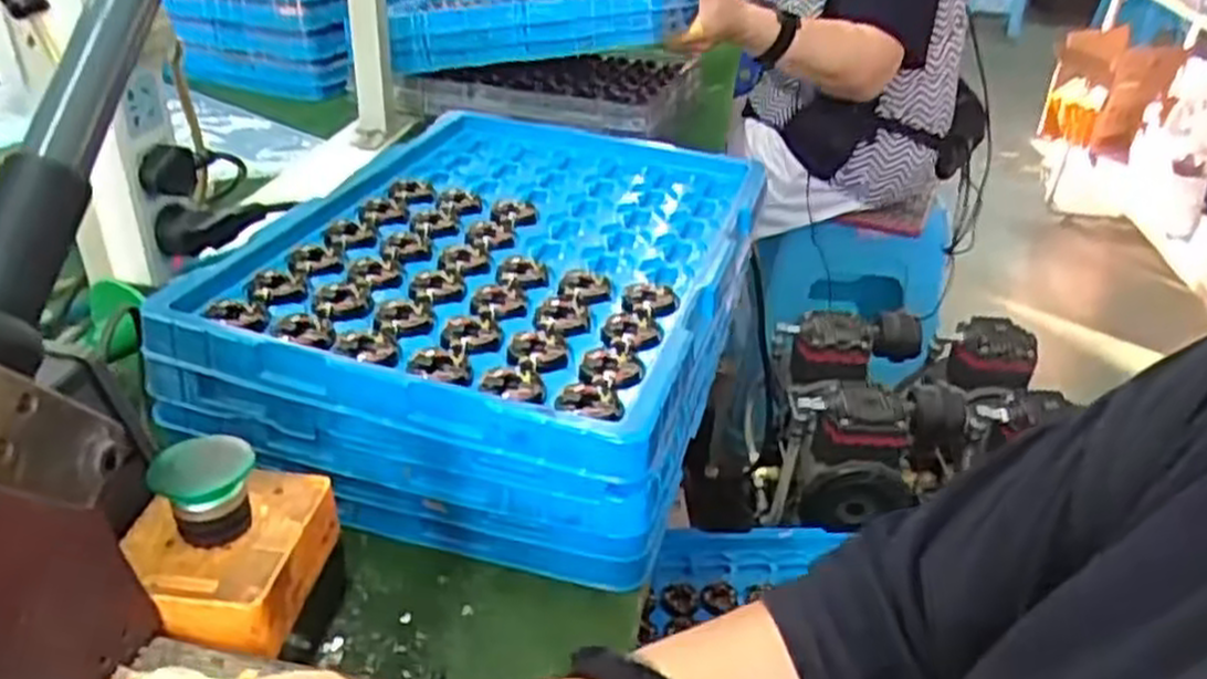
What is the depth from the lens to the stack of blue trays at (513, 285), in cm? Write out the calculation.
Edges: (152, 296), (698, 430)
Actual size parallel to the image plane ≈ 37.4 cm
Size in pixels = √((698 − 152)² + (430 − 296)²) = 562 px
Focal length ≈ 870 px
Depth = focal length × actual size ÷ size in pixels = 870 × 37.4 ÷ 562 = 57.9 cm
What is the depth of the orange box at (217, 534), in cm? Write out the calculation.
Edges: (251, 446), (167, 634)
Actual size parallel to the image plane ≈ 8.5 cm
Size in pixels = √((251 − 167)² + (634 − 446)²) = 206 px
Depth = focal length × actual size ÷ size in pixels = 870 × 8.5 ÷ 206 = 35.9 cm
